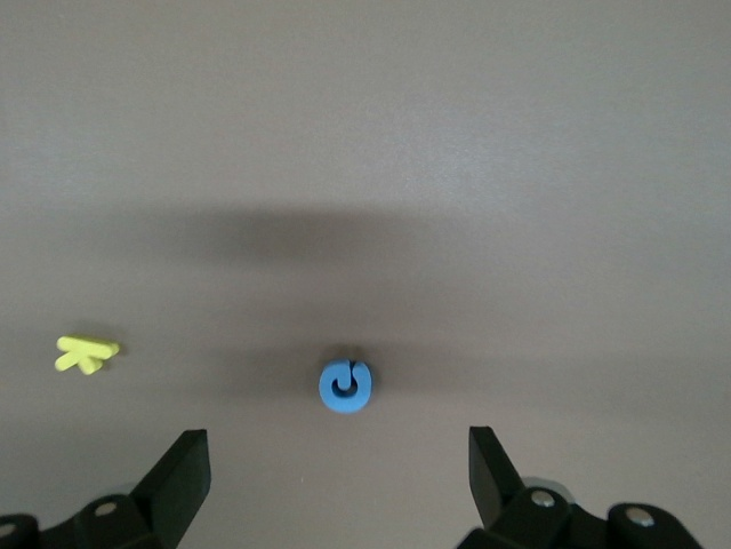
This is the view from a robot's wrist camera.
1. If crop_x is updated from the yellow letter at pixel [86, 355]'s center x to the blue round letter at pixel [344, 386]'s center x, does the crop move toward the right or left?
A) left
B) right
B) right
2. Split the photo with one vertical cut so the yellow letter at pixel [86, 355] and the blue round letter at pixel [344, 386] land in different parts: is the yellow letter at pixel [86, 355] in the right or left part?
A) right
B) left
B) left
